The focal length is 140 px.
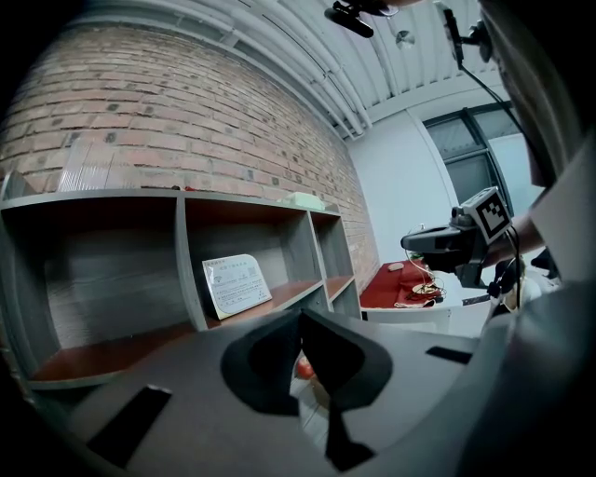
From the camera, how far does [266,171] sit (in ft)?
1.673

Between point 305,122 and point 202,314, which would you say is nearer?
point 202,314

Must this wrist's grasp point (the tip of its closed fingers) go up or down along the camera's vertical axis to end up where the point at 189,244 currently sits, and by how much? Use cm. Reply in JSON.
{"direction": "up", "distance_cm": 4.5}

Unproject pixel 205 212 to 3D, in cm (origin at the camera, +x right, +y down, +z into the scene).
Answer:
(-17.8, -5.3, 23.6)

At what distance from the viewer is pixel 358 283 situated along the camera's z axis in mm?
994

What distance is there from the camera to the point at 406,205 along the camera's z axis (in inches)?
61.10

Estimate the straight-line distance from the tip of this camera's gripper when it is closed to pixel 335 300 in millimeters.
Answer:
612

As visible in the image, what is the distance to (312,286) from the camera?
35.0cm

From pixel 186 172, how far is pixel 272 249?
33.2 centimetres

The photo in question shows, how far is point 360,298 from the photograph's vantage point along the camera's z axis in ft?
2.920

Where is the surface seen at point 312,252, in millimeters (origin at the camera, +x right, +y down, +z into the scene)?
(38, 35, 400)

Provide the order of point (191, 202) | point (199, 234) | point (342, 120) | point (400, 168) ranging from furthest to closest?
point (342, 120), point (400, 168), point (199, 234), point (191, 202)

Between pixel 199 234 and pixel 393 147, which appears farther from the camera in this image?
pixel 393 147

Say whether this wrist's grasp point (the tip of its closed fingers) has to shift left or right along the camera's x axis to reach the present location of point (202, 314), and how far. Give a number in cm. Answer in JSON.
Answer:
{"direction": "left", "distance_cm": 13.8}

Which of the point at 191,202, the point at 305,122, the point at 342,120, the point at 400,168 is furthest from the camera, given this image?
the point at 342,120

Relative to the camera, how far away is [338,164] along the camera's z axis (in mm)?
1278

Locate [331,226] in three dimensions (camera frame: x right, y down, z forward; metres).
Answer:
(0.150, -0.064, 0.629)

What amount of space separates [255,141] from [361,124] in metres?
2.214

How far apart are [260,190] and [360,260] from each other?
100.1 centimetres

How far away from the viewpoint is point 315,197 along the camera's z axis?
0.495 m

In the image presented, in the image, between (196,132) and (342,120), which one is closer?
(196,132)

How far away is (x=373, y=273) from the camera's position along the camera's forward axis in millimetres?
1436

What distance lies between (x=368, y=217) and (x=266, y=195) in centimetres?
164.2

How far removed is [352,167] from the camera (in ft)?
5.902

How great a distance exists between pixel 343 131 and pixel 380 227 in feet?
5.492

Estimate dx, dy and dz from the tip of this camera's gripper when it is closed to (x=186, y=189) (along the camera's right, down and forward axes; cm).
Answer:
(-17.5, -13.0, 5.9)

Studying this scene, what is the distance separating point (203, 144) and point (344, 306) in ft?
2.769
